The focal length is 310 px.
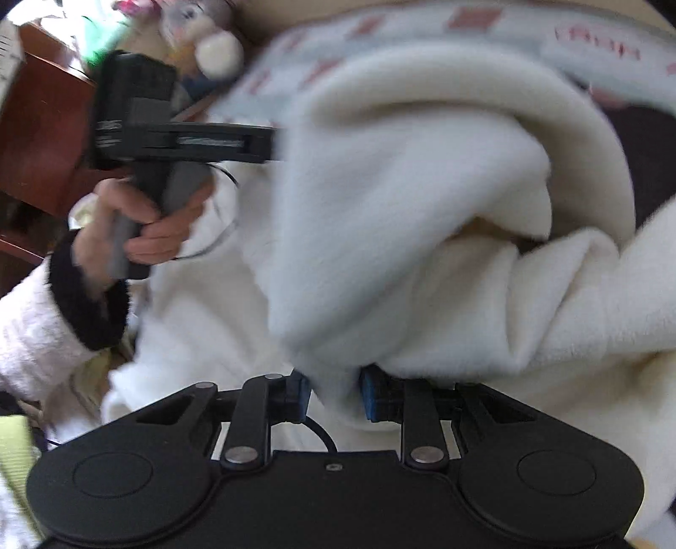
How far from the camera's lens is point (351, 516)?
0.137ft

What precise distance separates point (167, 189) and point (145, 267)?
6.8 centimetres

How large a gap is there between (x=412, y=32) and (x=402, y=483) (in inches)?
17.30

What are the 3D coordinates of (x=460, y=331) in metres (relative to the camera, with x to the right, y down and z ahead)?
(0.039, 0.011, 0.090)

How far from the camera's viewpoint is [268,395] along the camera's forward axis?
0.089 metres

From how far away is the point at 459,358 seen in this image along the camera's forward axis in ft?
0.293

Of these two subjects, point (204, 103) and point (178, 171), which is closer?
point (178, 171)

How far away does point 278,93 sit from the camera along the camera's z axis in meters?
0.437

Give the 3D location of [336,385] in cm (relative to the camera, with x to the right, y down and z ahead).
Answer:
(0.1, 3.2, 10.7)

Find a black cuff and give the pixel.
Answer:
(81, 313)

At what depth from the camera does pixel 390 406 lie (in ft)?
0.296

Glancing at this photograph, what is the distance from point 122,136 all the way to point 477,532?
9.56 inches

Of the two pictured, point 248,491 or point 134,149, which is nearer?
point 248,491

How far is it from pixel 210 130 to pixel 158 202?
0.065 m

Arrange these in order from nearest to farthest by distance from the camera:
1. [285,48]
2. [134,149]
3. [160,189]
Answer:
1. [134,149]
2. [160,189]
3. [285,48]

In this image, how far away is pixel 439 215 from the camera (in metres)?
0.072

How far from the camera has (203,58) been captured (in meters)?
0.564

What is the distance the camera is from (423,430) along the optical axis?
6.5cm
